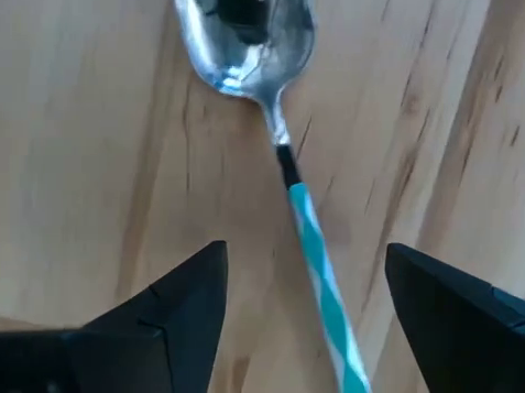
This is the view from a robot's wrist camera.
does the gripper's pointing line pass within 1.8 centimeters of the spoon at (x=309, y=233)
Yep.
